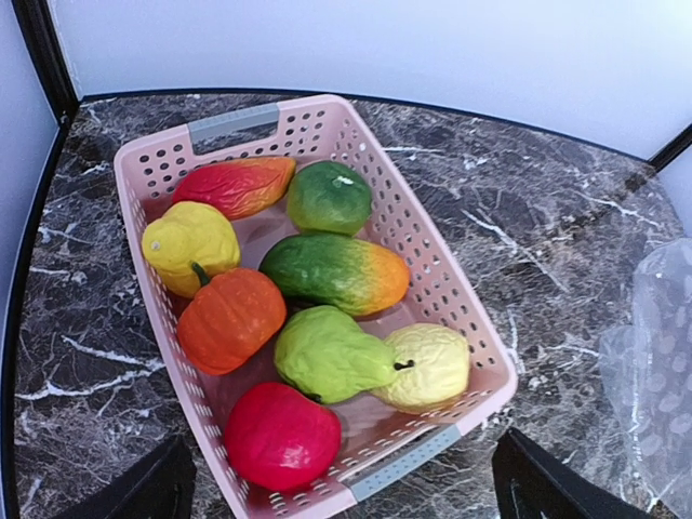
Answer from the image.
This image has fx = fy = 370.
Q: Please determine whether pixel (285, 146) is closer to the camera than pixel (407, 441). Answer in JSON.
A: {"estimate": false}
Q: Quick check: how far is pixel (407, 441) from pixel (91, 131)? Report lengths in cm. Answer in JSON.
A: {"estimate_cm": 44.3}
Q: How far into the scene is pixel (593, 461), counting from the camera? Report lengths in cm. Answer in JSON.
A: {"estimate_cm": 30.3}
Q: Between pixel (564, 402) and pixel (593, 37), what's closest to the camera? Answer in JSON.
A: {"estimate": "pixel (564, 402)"}
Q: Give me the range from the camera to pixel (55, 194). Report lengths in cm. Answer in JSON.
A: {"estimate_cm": 30.5}
